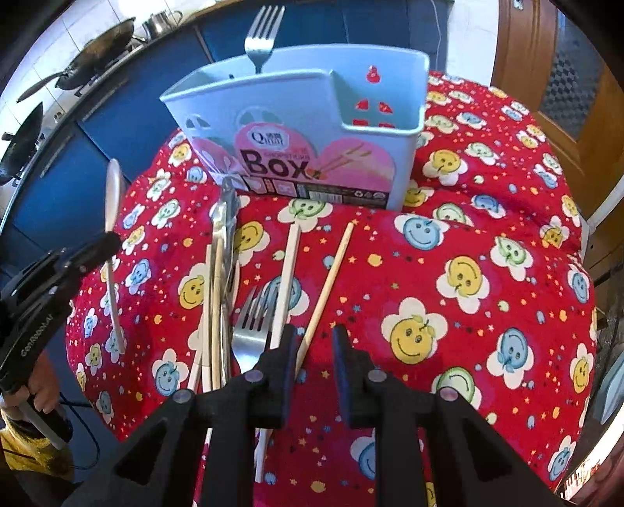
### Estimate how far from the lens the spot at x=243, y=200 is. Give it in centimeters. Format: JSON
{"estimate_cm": 20.0}

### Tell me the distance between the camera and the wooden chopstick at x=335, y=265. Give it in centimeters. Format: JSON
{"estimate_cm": 15.3}

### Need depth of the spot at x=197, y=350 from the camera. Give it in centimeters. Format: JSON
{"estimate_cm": 14.6}

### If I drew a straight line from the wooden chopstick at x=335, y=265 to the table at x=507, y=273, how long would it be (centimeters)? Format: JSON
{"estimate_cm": 12.4}

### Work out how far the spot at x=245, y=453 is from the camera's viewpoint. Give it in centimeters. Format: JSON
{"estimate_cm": 4.6}

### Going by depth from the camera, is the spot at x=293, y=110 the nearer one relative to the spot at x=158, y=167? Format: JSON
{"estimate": true}

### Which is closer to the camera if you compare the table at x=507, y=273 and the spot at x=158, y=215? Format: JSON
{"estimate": "table at x=507, y=273"}

